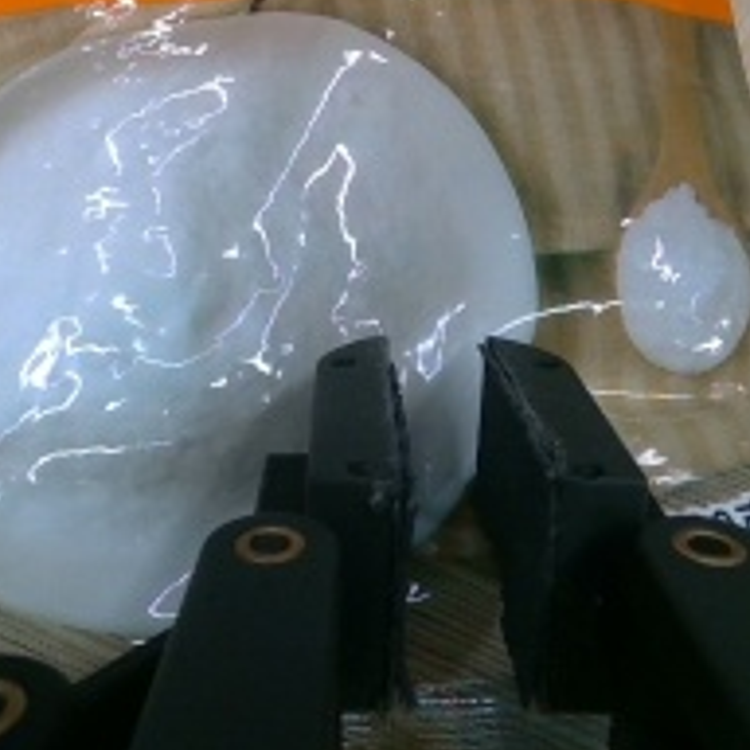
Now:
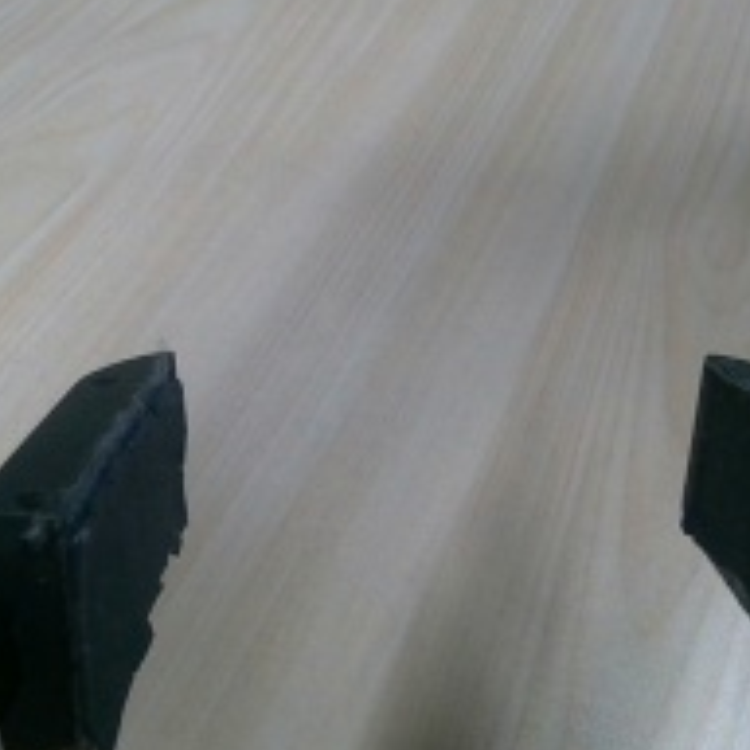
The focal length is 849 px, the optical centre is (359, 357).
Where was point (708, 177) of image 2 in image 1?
out of view
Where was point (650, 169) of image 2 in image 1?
out of view
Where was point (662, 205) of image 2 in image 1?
out of view
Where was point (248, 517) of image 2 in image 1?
out of view
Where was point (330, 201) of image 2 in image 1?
out of view
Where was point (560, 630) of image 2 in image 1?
out of view
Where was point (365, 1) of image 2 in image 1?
out of view
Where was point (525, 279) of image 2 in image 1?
out of view
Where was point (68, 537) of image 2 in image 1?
on the gripper
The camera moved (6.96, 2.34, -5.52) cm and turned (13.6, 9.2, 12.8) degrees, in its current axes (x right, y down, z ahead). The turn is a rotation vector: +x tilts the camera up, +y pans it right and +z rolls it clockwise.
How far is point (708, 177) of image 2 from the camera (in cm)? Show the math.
Same point in image 1: out of view, so can't triangulate
Depth ≈ 21.9 cm
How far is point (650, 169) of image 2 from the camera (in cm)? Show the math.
Same point in image 1: out of view, so can't triangulate
Depth ≈ 22.1 cm
